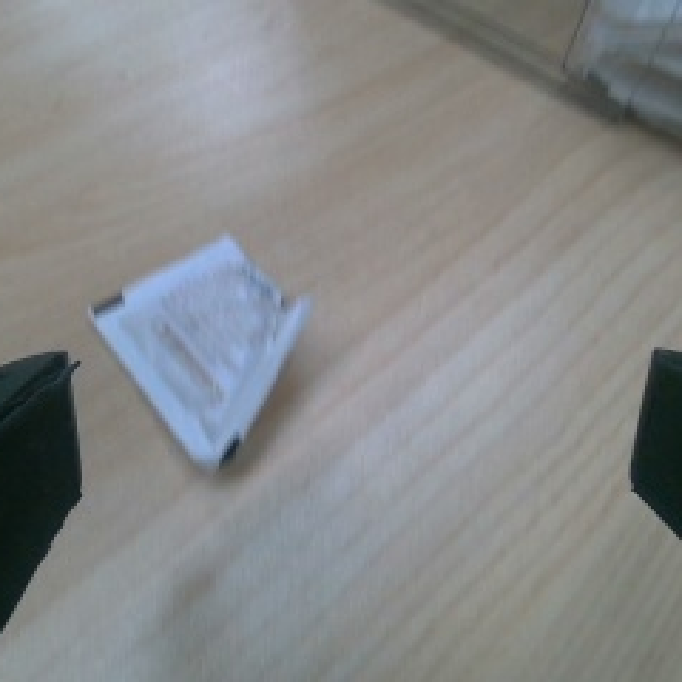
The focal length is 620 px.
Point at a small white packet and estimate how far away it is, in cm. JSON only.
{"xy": [200, 328], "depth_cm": 17.2}
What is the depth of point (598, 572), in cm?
14.3
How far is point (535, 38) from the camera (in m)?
0.25
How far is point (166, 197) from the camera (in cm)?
20.8
